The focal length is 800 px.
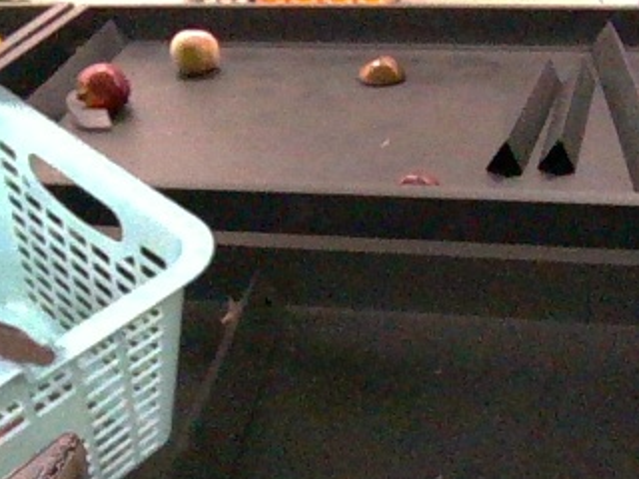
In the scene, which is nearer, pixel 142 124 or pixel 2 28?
pixel 142 124

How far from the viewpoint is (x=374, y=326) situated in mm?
798

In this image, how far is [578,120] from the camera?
1.200m

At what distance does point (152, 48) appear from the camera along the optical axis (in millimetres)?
1627

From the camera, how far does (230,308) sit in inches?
32.93

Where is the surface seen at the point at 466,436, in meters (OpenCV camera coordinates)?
(0.125, 0.167, 0.662)

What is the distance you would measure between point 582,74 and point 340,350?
82.2cm

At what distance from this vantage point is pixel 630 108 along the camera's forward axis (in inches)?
46.76

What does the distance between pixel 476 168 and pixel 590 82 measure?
0.374 meters

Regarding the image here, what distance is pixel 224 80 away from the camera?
56.80 inches

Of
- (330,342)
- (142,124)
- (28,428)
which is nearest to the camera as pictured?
(28,428)

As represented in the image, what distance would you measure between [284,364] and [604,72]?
912 mm

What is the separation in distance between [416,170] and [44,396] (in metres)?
0.771

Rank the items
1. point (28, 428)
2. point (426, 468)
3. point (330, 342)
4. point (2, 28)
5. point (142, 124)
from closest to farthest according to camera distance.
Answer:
point (28, 428) → point (426, 468) → point (330, 342) → point (142, 124) → point (2, 28)

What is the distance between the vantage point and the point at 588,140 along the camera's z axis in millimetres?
1165

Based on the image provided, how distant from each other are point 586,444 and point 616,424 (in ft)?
0.127

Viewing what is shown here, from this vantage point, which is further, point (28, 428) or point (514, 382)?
point (514, 382)

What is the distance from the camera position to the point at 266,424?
686mm

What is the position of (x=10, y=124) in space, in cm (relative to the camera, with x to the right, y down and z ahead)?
(-21.1, -7.8, 55.6)

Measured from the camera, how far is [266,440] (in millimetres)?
669

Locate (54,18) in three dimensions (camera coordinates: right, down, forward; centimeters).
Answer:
(-50.5, -42.1, 156.4)

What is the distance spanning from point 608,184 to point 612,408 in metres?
0.440
